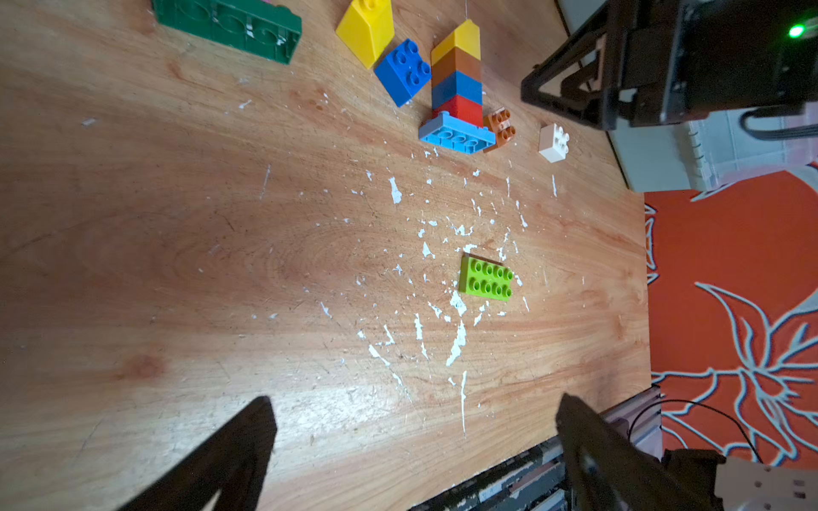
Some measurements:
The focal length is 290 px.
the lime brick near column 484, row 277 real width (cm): 3.1
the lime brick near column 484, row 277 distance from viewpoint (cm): 27.1
